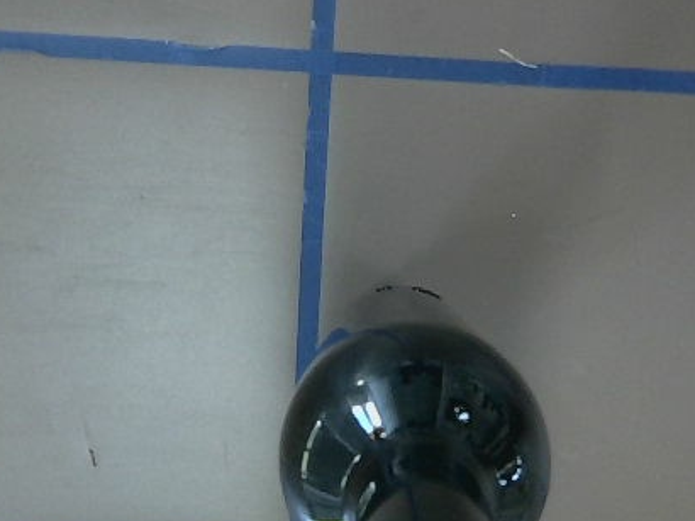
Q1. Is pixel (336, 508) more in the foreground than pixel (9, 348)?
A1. yes

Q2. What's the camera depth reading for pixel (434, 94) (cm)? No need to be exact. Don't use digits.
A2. thirty-five centimetres

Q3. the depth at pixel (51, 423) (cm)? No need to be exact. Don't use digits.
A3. thirty-eight centimetres

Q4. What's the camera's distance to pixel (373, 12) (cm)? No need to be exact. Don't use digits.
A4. thirty-five centimetres

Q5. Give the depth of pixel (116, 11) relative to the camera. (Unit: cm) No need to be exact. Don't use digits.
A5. thirty-five centimetres

